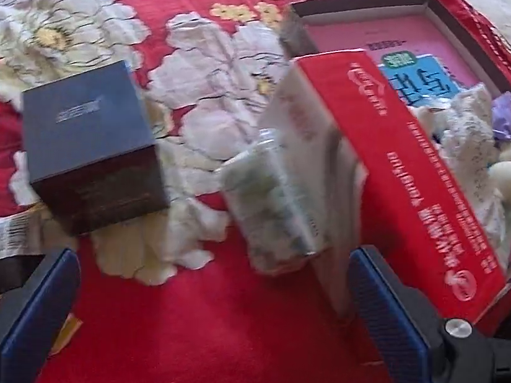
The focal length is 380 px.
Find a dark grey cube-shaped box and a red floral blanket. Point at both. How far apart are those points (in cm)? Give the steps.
Dark grey cube-shaped box: pixel (94, 167), depth ~ 19.3 cm
Red floral blanket: pixel (197, 374), depth ~ 19.1 cm
Gap in the image plane ~ 13.1 cm
Depth gap = 19.3 - 19.1 = 0.2 cm
Distance = sqrt(gap in the image plane**2 + depth gap**2) = sqrt(13.1**2 + 0.2**2) = 13.1 cm
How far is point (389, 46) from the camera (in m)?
0.36
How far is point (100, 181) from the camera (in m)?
0.20
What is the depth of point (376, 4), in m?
0.37
